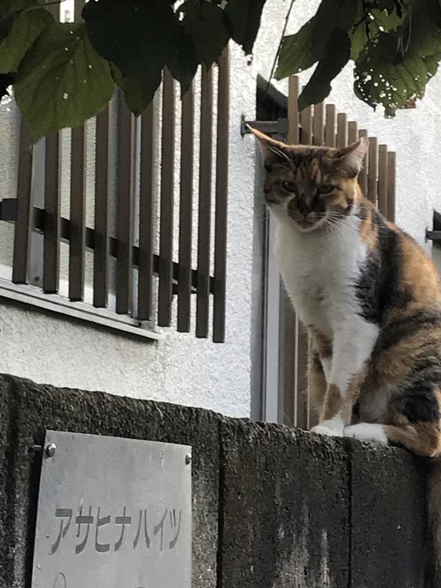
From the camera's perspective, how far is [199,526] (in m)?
2.43

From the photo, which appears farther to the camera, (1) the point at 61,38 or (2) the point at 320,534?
(2) the point at 320,534

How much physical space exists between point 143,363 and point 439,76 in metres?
4.51

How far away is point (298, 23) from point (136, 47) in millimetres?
4950

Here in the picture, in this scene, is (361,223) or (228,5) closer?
(228,5)

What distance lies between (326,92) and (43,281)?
2.53 meters

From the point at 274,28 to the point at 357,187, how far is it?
1719mm

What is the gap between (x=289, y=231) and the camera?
14.4 feet

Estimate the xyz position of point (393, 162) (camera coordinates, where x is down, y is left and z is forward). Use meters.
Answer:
(-0.70, -0.92, 6.97)

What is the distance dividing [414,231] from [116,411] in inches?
245

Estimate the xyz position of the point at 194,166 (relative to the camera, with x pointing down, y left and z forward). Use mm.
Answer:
(-512, 103, 5276)

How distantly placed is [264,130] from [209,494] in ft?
11.5

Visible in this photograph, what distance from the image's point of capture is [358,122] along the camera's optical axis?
7.18 meters

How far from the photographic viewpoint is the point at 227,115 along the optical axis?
514 cm

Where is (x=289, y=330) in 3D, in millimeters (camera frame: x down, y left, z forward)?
(170, -320, 6021)

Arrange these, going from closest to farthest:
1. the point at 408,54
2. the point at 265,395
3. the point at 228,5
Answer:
the point at 228,5
the point at 408,54
the point at 265,395

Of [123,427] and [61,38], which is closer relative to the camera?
[61,38]

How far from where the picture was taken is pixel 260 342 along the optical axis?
625 centimetres

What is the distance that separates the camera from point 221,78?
5.08 m

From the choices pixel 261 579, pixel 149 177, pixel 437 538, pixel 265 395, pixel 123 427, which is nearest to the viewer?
pixel 123 427

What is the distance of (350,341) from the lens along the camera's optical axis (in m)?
4.00

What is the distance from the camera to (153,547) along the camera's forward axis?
220cm

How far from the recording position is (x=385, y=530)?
3446mm
